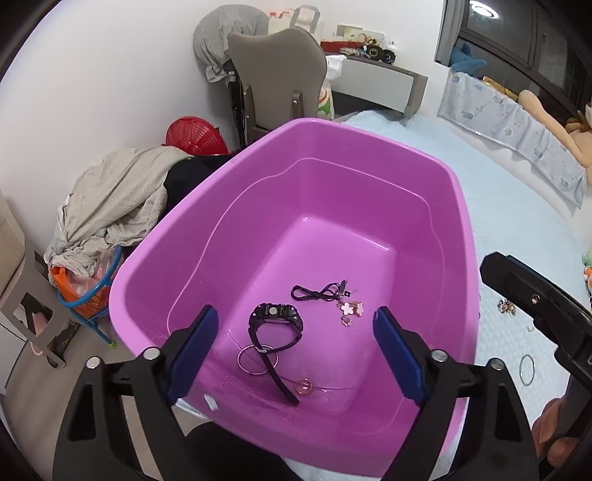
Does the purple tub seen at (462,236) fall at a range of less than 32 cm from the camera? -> Yes
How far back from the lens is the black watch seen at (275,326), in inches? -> 11.5 in
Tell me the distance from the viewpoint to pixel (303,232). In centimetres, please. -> 39.7 cm
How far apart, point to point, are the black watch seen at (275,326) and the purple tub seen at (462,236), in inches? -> 9.8 in
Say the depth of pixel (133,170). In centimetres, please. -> 64.2 cm
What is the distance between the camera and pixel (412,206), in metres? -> 0.315 m
